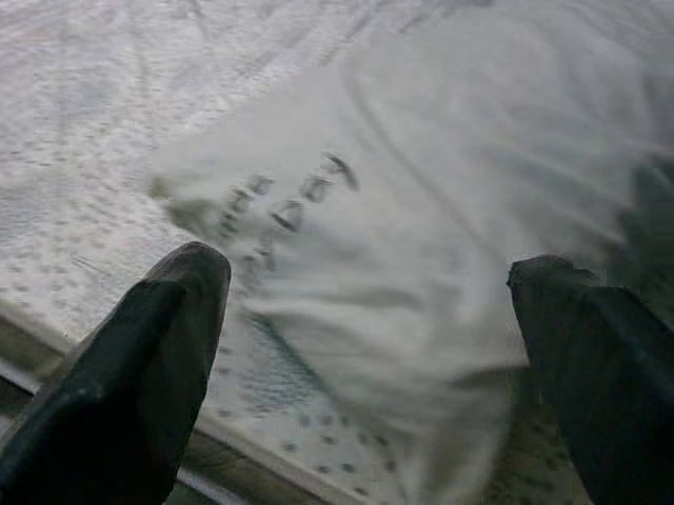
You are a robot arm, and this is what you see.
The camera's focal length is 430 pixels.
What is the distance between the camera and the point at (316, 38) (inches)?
About 25.5 inches
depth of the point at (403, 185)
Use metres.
About 0.244 metres
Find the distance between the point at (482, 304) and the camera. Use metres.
About 0.204 metres
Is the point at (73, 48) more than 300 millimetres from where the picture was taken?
Yes
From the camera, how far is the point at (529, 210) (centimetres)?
About 23.5 centimetres
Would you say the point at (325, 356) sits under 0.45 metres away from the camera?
Yes
